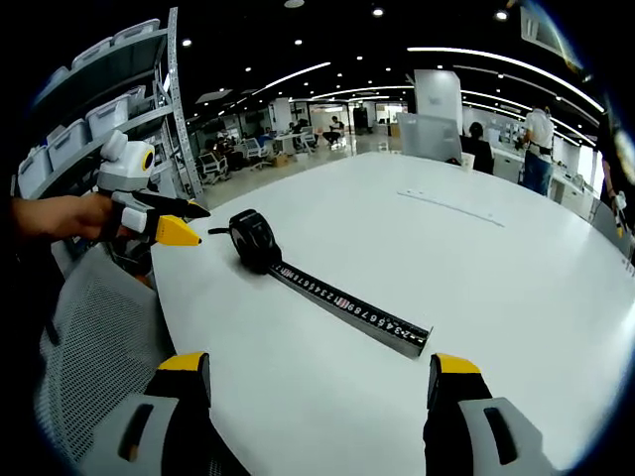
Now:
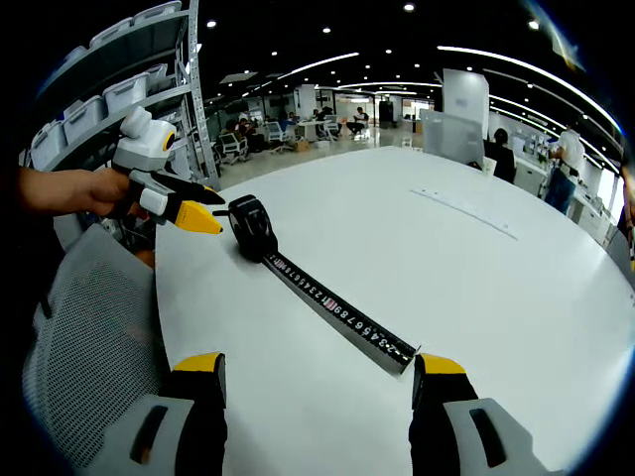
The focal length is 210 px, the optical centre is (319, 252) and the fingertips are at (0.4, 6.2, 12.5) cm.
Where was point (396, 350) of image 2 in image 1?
[411, 335]
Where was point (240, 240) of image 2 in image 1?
[242, 253]
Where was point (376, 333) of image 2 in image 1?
[390, 323]
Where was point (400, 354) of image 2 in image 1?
[415, 338]
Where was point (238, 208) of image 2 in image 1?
[241, 223]
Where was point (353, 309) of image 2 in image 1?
[366, 305]
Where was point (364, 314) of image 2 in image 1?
[377, 308]
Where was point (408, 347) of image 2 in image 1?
[421, 331]
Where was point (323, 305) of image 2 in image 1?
[337, 305]
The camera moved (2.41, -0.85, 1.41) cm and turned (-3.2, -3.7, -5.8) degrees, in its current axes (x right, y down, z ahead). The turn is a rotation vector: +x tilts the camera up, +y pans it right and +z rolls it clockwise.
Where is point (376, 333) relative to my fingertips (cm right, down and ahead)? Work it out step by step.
Same point in image 1: (390, 323)
Lens distortion: small
Corrected for the turn = (390, 323) rotated by (3.2, 3.7, 5.8) degrees = (397, 319)
Shift in x = 397 - 376 = 21 px
Pixels from centre = 397 - 319 = 78 px
Depth = (focal length * move right - pixels from centre * move ahead) / shift = (210 * 2.41 - 78 * 1.41) / 21 = (506.1 - 109.98) / 21 = 396.12 / 21 = 18.9 cm
Right of the camera: about 5.5 cm
Down from the camera: about 7.9 cm
From the fingertips = (right, down, depth) - fingertips = (5.5, 7.9, 18.9) - (0.4, 6.2, 12.5) = (5.1, 1.7, 6.4) cm
Between the fingers? no
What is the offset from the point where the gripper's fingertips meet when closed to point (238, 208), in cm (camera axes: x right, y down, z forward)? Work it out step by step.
Same point in image 1: (241, 223)
Lens distortion: too large to triangulate
Estimated depth: about 27.1 cm
Right of the camera: about -11.2 cm
Down from the camera: about -6.1 cm
From the fingertips = (right, down, depth) - fingertips = (-11.2, -6.1, 27.1) - (0.4, 6.2, 12.5) = (-11.6, -12.3, 14.6) cm
Between the fingers? no
